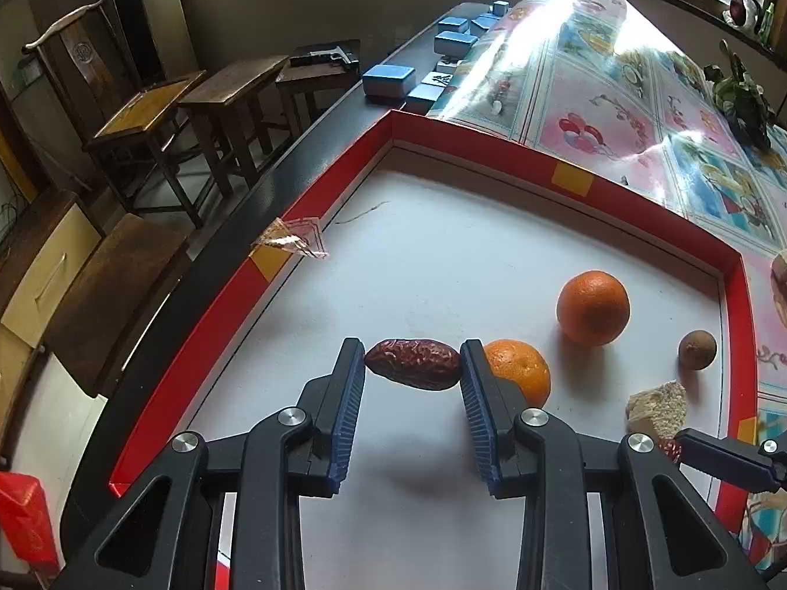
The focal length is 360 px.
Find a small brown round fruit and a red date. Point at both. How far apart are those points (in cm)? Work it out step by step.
Small brown round fruit: pixel (699, 346), depth ≈ 13.8 cm
Red date: pixel (426, 364), depth ≈ 11.1 cm
Offset across the image ≈ 14.3 cm
Depth offset = 13.8 - 11.1 = 2.7 cm
Total distance = √(offset across the image² + depth offset²) = √(14.3² + 2.7²) = 14.6 cm
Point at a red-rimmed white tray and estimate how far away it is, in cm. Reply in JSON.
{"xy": [455, 233], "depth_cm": 19.6}
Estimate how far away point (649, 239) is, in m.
0.198
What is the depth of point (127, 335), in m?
0.485
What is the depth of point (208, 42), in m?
1.297
